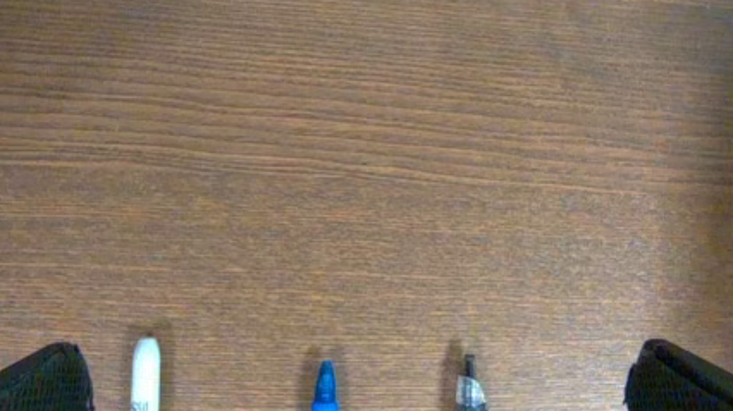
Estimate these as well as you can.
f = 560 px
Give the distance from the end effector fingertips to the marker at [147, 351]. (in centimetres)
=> About 16.9 cm
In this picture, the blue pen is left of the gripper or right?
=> Left
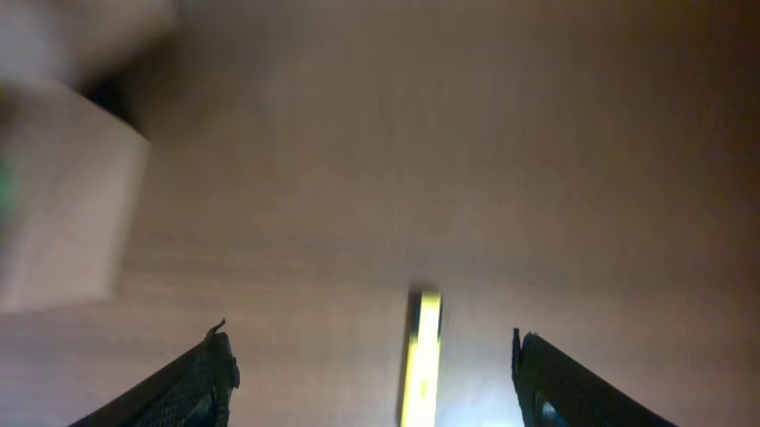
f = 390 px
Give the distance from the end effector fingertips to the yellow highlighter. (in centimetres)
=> About 22.5 cm
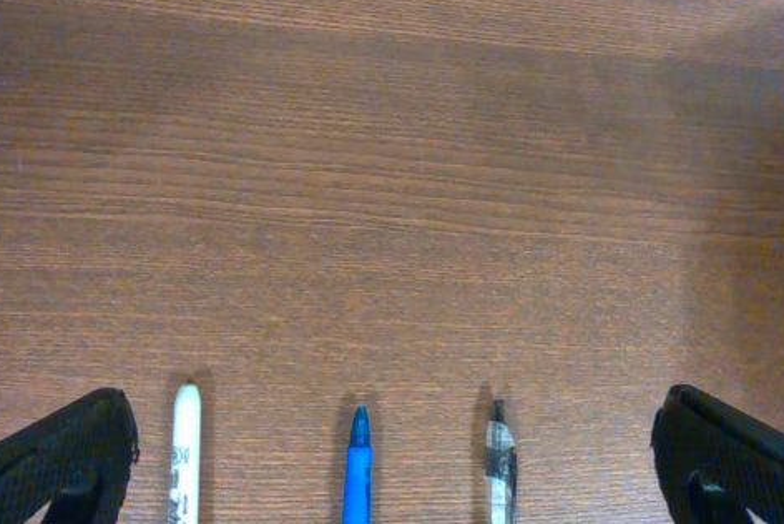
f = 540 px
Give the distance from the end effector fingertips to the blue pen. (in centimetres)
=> About 15.1 cm
